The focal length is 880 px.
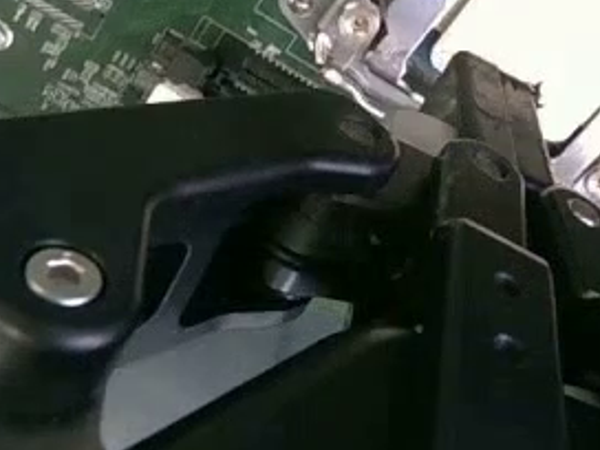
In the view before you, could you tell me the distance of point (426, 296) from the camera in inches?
3.63

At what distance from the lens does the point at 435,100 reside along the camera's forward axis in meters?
0.154

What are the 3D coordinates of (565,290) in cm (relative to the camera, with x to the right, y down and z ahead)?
(3.3, 0.8, 10.6)

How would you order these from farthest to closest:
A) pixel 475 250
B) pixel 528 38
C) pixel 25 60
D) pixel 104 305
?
1. pixel 25 60
2. pixel 528 38
3. pixel 475 250
4. pixel 104 305

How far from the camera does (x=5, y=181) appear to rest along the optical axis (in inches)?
3.19

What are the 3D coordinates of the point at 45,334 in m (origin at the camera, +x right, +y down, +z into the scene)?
(-0.019, 0.008, 0.070)

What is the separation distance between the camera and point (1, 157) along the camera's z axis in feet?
0.273

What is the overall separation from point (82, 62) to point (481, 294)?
14.6 centimetres

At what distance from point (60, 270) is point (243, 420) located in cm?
1.9

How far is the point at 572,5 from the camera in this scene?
17.7cm

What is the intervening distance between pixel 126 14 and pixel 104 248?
0.133 m

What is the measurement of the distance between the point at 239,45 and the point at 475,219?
0.352 feet

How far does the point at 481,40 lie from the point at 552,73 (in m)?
0.018

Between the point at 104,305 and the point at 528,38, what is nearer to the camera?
the point at 104,305

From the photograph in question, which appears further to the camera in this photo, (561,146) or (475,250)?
(561,146)

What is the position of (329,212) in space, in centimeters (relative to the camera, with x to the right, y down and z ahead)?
(0.4, -0.2, 10.9)

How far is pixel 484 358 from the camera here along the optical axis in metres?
0.080

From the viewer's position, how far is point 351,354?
0.276ft

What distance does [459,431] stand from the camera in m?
0.070

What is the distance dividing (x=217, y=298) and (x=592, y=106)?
11.8cm

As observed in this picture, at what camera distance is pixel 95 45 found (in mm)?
206

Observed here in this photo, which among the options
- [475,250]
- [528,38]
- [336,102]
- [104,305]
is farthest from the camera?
[528,38]
